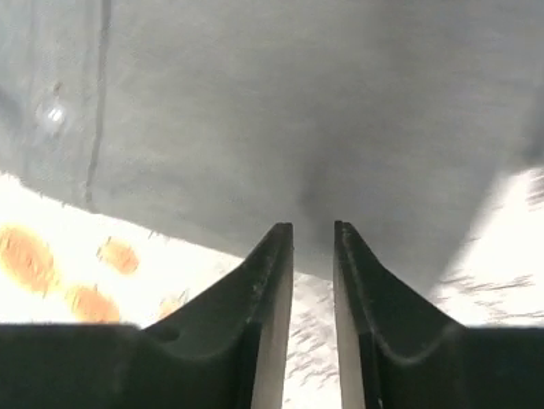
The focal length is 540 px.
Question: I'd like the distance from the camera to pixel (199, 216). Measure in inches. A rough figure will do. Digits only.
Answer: 9

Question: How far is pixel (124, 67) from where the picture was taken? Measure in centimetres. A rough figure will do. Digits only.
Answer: 20

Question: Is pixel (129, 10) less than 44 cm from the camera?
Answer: Yes

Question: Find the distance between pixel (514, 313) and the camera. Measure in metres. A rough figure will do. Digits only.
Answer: 0.19

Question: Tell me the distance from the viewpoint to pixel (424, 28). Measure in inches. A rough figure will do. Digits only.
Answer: 6

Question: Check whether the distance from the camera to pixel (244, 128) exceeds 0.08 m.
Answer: Yes

